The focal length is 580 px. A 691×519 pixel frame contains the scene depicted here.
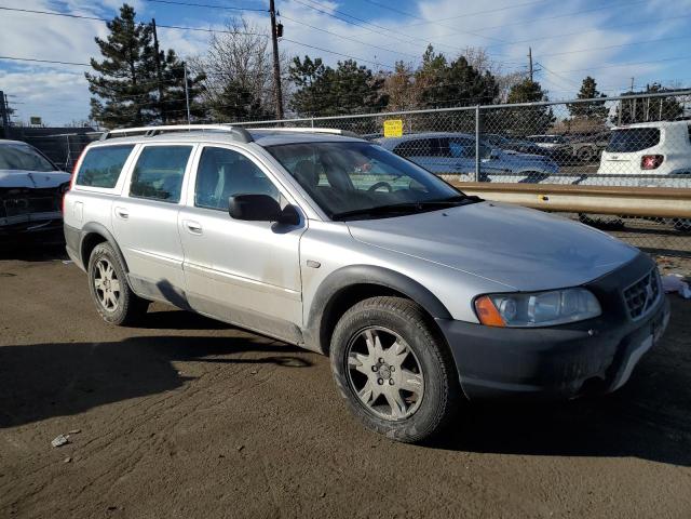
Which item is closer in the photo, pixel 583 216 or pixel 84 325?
pixel 84 325

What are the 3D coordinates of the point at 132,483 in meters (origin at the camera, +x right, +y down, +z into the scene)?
(-1.06, 1.11, 2.86)

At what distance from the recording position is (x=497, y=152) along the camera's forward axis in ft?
32.2

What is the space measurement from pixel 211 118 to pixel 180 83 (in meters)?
3.24

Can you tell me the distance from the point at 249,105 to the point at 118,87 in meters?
10.9

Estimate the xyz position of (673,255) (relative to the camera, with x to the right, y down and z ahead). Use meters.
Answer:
(3.98, -0.05, 7.00)

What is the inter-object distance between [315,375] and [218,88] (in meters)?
44.0

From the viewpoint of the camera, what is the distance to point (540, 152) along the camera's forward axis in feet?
35.4

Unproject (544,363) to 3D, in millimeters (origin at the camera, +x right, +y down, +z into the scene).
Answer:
(923, 483, 2670)

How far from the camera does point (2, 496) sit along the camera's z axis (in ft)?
9.11

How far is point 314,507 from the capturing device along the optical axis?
2.64 meters

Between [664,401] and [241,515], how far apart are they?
2.56 metres

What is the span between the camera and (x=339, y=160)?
4.21 meters

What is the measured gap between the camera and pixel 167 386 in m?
3.96

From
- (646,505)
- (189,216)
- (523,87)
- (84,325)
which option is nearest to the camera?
(646,505)

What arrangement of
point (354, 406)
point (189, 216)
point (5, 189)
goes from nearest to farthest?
1. point (354, 406)
2. point (189, 216)
3. point (5, 189)

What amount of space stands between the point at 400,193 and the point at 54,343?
3160 millimetres

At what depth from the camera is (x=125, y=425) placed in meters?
3.45

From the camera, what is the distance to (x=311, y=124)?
523 inches

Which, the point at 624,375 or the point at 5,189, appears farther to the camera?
the point at 5,189

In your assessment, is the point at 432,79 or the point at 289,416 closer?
the point at 289,416

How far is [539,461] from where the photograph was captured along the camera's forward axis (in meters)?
2.95

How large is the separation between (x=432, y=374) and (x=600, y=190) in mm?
4739
